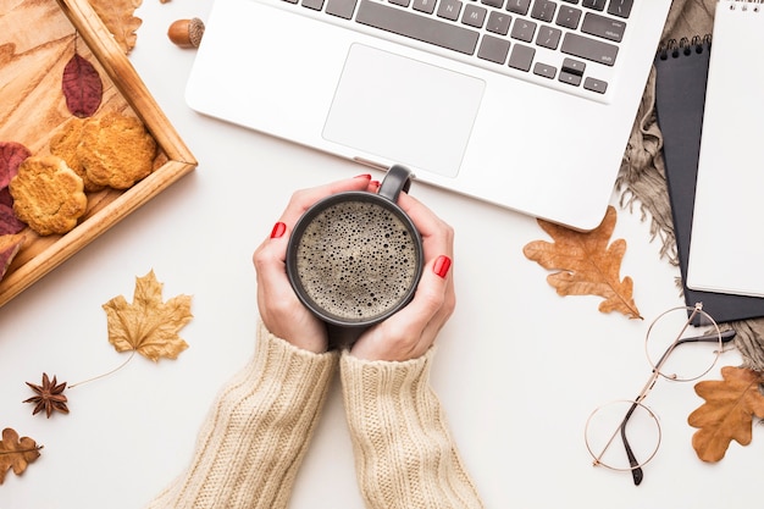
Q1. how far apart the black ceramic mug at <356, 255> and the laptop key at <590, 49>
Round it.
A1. ~9in

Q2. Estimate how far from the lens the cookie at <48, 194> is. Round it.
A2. ~33in

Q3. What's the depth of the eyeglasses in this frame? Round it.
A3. ~34in

